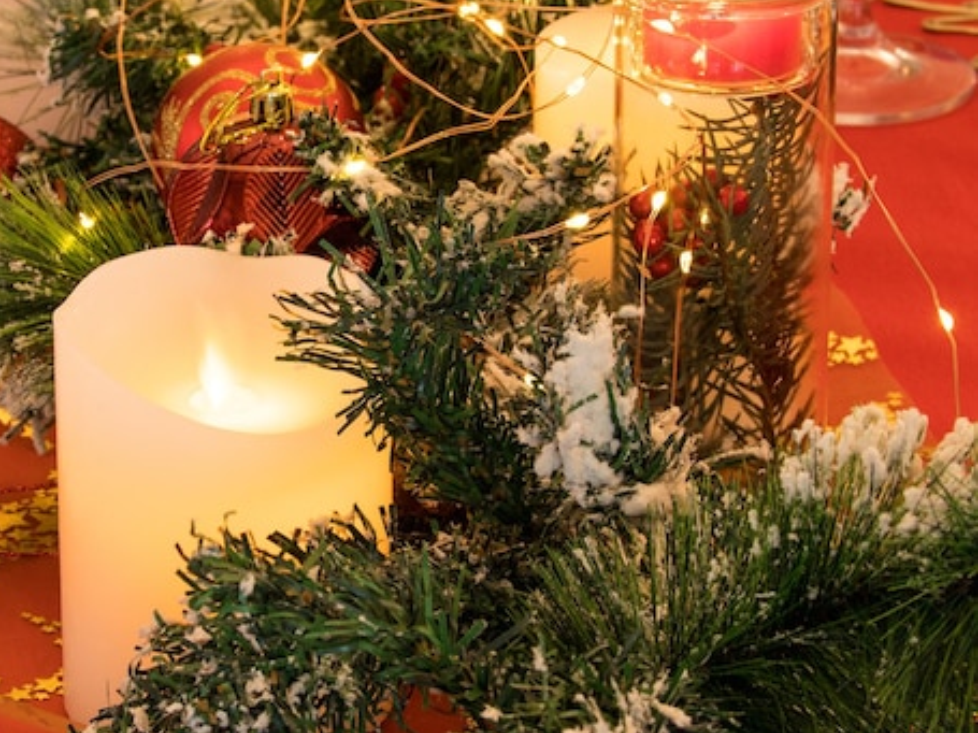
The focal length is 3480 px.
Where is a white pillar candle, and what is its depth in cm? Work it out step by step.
Pixel: (183, 441)
Edge pixels: (76, 721), (256, 261)
Span in pixels = sqrt((256 - 76)**2 + (721 - 261)**2) = 494 px
True span ~ 12.8 cm
Distance from the camera = focal length * true span / span in pixels = 3480 * 12.8 / 494 = 90.2 cm
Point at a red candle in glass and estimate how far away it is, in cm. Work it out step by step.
Pixel: (725, 26)
Edge pixels: (643, 33), (800, 22)
Span in pixels = sqrt((800 - 643)**2 + (33 - 22)**2) = 157 px
True span ~ 4.1 cm
Distance from the camera = focal length * true span / span in pixels = 3480 * 4.1 / 157 = 90.9 cm
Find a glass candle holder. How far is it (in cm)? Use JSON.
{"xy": [725, 166], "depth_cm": 92.5}
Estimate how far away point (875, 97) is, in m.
1.28
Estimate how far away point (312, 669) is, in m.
0.83
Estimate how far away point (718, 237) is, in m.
0.93
